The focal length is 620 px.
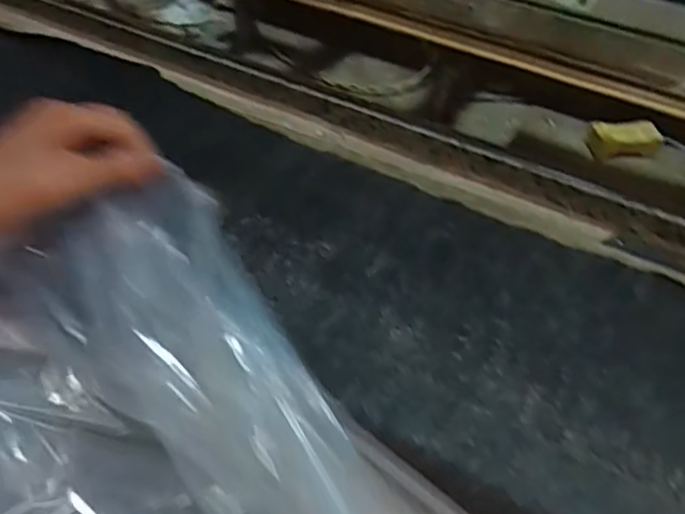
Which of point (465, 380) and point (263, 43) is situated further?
point (263, 43)

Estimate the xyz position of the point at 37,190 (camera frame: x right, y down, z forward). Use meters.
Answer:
(-0.194, -0.042, 0.395)

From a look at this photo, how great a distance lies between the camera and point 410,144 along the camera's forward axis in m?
0.481

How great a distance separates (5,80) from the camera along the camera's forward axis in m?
0.566

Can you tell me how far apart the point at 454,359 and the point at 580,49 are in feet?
0.679

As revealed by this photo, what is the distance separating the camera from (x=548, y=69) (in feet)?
1.335

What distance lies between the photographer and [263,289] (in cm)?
40.2

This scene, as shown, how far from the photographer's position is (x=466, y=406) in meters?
0.347

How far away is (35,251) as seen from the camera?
40.6 cm

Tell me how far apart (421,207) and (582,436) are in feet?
0.624

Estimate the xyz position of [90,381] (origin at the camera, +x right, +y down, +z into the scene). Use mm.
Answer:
(-165, 81, 405)

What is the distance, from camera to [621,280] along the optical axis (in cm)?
41.0

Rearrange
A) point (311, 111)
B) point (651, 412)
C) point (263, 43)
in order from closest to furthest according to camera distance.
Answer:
1. point (651, 412)
2. point (311, 111)
3. point (263, 43)

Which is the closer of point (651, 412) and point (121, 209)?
point (651, 412)

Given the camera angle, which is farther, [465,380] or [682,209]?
[682,209]

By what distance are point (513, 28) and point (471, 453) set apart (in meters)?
0.264

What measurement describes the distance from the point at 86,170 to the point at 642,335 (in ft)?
1.204

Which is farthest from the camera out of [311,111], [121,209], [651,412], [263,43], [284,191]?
[263,43]

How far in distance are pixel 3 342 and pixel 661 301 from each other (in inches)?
16.61

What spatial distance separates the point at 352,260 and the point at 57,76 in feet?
1.089

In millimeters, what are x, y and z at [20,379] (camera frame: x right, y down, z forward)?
(-211, 80, 407)

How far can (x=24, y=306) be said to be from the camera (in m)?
0.397

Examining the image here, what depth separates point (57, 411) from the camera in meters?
0.418
